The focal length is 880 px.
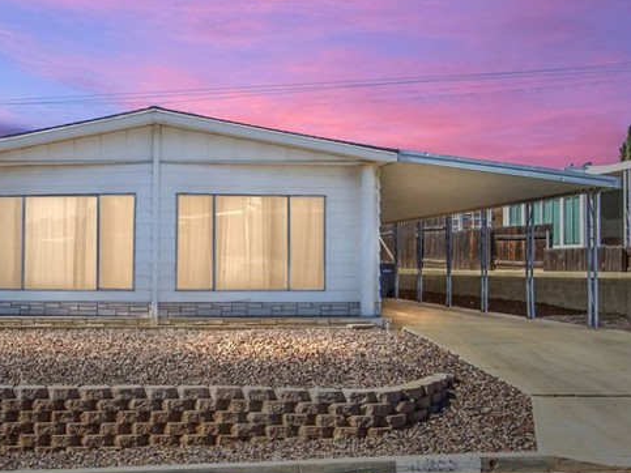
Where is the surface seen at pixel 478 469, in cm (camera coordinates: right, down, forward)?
(148, 215, 836)

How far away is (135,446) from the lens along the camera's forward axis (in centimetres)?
864

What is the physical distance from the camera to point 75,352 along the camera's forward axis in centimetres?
1109

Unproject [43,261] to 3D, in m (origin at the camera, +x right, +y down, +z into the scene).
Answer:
(-4.90, 0.46, 15.38)

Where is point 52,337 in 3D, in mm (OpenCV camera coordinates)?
(-3891, 1508, 12647)

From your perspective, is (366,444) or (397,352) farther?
(397,352)

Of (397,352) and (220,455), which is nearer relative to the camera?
(220,455)

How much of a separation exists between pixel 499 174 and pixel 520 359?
4.63 metres

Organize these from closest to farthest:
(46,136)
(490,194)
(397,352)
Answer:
(397,352) → (46,136) → (490,194)

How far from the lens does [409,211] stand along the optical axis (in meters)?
24.0

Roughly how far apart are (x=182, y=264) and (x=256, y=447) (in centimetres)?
724

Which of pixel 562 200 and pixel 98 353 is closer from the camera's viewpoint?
pixel 98 353

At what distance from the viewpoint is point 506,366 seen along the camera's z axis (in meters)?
12.1

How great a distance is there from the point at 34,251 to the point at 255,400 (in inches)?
310

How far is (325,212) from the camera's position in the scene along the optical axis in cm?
1597

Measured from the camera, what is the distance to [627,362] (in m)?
12.8

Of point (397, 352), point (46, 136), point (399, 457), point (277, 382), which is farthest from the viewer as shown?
point (46, 136)

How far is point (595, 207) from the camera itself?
58.5 feet

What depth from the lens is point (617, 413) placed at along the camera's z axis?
10101 mm

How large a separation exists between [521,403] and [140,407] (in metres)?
4.26

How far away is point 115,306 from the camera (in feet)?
50.1

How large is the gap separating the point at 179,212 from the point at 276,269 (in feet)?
6.61

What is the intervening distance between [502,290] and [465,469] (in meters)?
16.7
